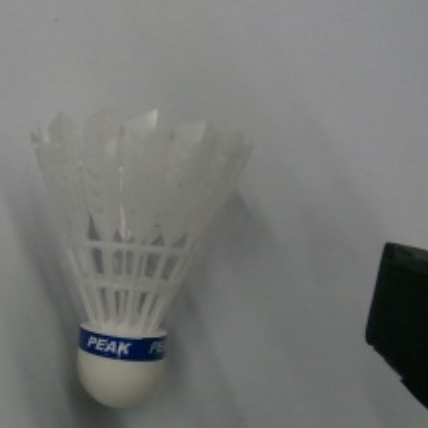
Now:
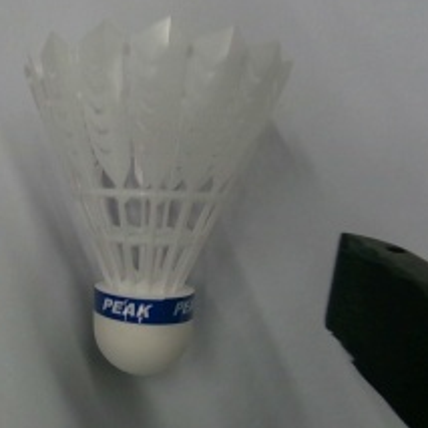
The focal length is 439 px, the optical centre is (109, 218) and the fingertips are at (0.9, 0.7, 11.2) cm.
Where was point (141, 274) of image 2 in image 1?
[122, 316]
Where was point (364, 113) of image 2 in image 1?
[315, 186]
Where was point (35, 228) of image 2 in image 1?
[26, 272]
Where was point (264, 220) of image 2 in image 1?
[227, 274]
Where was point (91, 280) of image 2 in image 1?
[76, 321]
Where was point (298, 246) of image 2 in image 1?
[256, 297]
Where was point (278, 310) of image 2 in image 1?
[238, 354]
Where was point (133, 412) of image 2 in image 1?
out of view
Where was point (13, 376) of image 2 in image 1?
out of view
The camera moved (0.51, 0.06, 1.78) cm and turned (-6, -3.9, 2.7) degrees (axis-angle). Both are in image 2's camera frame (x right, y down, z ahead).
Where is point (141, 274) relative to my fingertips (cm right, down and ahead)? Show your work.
Same point in image 1: (122, 316)
Lens distortion: small
Without the rotation = (122, 316) rotated by (6, 3.9, -2.7) degrees = (155, 268)
Disparity in x = 155 − 141 = 14 px
Pixels from centre = 155 − 109 = 46 px
Depth = (focal length × move right − pixels from centre × move ahead) / disparity = (439 × 0.51 − 46 × 1.78) / 14 = (223.89 − 81.88) / 14 = 142.01 / 14 = 10.1 cm
Right of the camera = (x − centre x) × depth / focal length = (141 − 109) × 10.1 / 439 = 0.7 cm
Down from the camera = (y − centre y) × depth / focal length = (274 − 218) × 10.1 / 439 = 1.3 cm
From the fingertips = (right, down, depth) − fingertips = (0.7, 1.3, 10.1) − (0.9, 0.7, 11.2) = (-0.2, 0.6, -1.1) cm
Between the fingers? yes
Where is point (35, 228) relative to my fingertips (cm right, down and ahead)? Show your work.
Same point in image 1: (26, 272)
Lens distortion: small
Without the rotation = (26, 272) rotated by (6, 3.9, -2.7) degrees = (59, 229)
Disparity in x = 59 − 35 = 24 px
Pixels from centre = 59 − 109 = -50 px
Depth = (focal length × move right − pixels from centre × move ahead) / disparity = (439 × 0.51 − (-50) × 1.78) / 24 = (223.89 − (-89)) / 24 = 312.89 / 24 = 13.0 cm
Right of the camera = (x − centre x) × depth / focal length = (35 − 109) × 13.0 / 439 = -2.2 cm
Down from the camera = (y − centre y) × depth / focal length = (228 − 218) × 13.0 / 439 = 0.3 cm
From the fingertips = (right, down, depth) − fingertips = (-2.2, 0.3, 13.0) − (0.9, 0.7, 11.2) = (-3.1, -0.4, 1.8) cm
Between the fingers? no
